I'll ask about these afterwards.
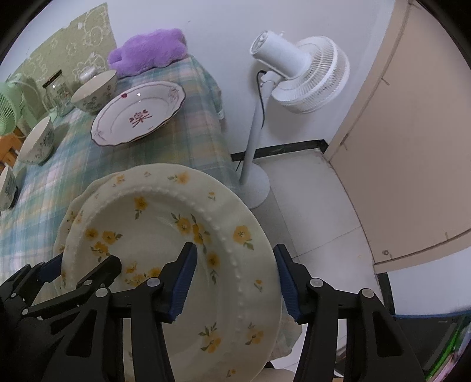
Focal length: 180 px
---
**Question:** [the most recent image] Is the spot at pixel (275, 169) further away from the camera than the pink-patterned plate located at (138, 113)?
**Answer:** yep

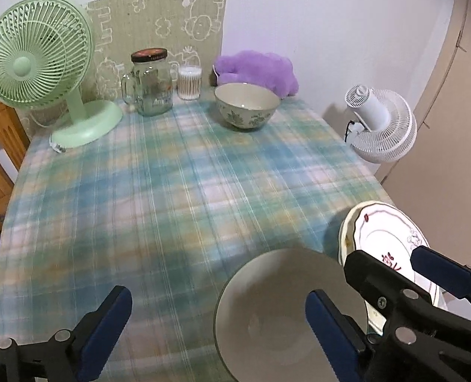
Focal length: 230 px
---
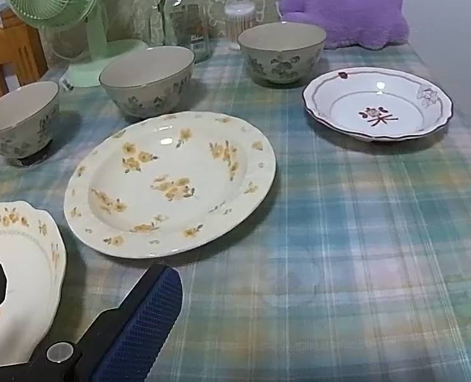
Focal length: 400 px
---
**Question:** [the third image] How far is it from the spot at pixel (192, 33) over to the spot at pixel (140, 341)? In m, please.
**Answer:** roughly 0.588 metres

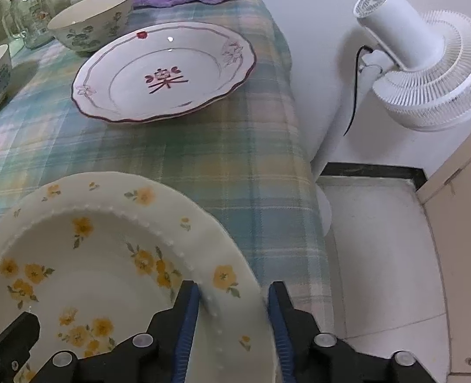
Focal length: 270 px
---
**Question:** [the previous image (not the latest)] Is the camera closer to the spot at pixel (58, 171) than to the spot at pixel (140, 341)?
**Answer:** nope

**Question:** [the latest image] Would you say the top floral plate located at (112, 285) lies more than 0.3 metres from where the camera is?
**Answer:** nope

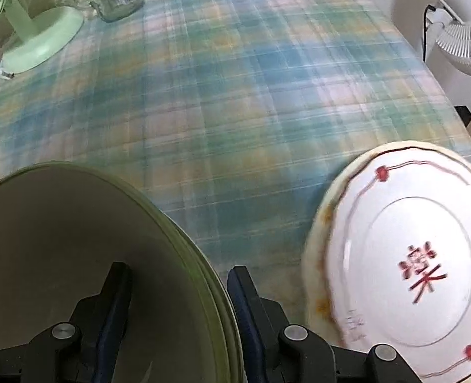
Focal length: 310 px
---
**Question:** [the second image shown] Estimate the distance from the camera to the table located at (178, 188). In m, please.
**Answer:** roughly 0.323 metres

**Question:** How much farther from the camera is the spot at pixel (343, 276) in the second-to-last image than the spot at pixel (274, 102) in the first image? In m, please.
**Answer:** 0.136 metres

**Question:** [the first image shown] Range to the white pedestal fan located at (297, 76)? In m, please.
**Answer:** roughly 0.393 metres

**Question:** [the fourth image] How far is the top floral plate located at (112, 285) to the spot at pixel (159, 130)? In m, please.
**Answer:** roughly 0.134 metres

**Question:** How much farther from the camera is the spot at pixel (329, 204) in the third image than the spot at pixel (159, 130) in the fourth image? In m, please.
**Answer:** 0.130 metres

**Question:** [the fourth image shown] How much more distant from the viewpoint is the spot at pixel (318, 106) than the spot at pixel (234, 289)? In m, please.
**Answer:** roughly 0.613 metres

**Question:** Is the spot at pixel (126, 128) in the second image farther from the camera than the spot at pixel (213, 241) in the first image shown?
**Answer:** yep

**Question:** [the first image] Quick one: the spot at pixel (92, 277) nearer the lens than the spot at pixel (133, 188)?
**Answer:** yep

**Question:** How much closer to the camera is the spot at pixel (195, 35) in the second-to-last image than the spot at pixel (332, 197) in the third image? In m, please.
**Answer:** 0.091 metres

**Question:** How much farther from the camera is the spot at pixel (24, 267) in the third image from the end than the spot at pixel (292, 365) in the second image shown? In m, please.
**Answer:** 0.189 metres

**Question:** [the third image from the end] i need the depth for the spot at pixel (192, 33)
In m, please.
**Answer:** roughly 0.602 metres

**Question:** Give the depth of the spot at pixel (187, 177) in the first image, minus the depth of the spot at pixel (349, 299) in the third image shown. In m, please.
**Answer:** -0.142 metres

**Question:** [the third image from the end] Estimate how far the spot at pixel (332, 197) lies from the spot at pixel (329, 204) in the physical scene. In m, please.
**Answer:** roughly 0.011 metres

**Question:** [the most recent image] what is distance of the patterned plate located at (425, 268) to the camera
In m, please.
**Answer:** roughly 0.199 metres

